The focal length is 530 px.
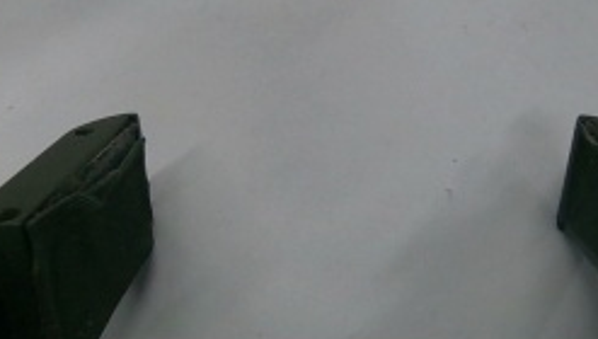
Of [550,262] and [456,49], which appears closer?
[550,262]

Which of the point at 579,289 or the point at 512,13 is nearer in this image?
the point at 579,289

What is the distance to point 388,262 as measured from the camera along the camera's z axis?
99 millimetres

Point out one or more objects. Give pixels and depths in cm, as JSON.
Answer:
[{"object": "white mat", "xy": [354, 44], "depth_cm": 11.9}]

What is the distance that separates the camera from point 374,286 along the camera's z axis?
0.097m

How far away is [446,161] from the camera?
10.7 centimetres

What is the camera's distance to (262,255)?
10.0cm

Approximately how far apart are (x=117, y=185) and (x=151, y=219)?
2.3 cm

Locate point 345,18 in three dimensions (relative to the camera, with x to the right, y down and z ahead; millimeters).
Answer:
(11, -36, 122)

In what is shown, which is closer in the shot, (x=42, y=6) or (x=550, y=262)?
(x=550, y=262)

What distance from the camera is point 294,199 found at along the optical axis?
0.104 metres

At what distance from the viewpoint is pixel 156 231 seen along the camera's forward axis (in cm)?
10.2

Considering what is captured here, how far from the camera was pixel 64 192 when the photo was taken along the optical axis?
0.223 feet

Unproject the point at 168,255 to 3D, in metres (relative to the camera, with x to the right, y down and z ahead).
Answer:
(-0.024, 0.016, 0.100)

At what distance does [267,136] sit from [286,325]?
0.038m

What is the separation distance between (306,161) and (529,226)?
1.80 inches

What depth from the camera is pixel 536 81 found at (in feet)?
0.375
